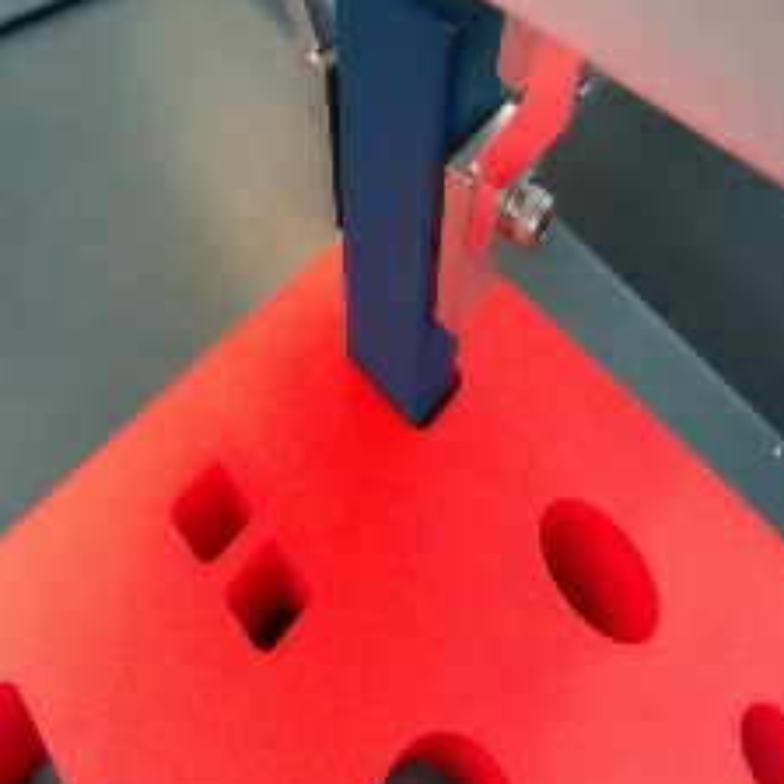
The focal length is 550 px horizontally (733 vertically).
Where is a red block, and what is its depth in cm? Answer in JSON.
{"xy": [271, 586], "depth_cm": 16.4}
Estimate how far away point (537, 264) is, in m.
0.281
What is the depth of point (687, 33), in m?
0.065
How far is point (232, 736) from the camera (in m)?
0.132
